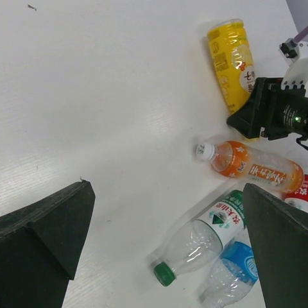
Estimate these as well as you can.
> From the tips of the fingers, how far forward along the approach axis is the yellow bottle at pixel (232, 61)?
34.6 centimeters
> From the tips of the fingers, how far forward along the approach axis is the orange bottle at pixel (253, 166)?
20.4 centimeters
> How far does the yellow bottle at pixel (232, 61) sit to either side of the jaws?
Right: 9.8 centimeters
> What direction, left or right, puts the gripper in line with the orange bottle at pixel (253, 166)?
Right
